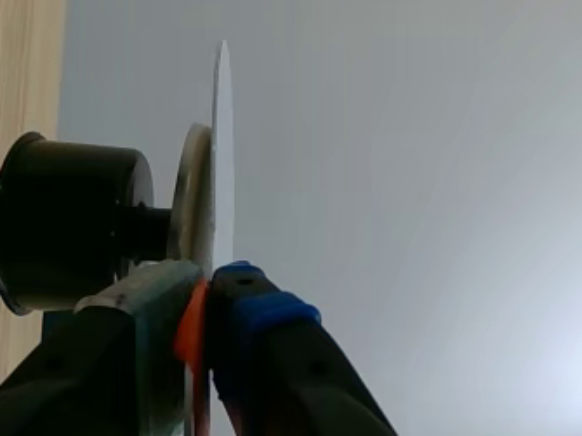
**Depth to the black stopper @ [70, 226], please.
1: 0.23 meters
2: 0.07 meters
3: 0.13 meters**
3

**Tell me the distance from the viewpoint to the surface at [146, 216].
1: 0.09 meters
2: 0.14 meters
3: 0.21 meters**
2

**I need to know which is nearer the camera, the surface at [390, 186] or the surface at [527, 54].
1: the surface at [527, 54]
2: the surface at [390, 186]**
1

**The surface at [462, 61] to the black stopper @ [70, 226], how far?
1: 0.74 meters
2: 1.10 meters**
2

**At what distance from the camera does the surface at [257, 165] appear?
1: 1.32 meters
2: 0.65 meters**
1

**How far does the camera sit from the surface at [462, 61]?
1: 1.14 meters
2: 0.28 meters
3: 0.57 meters
4: 0.14 meters**
1

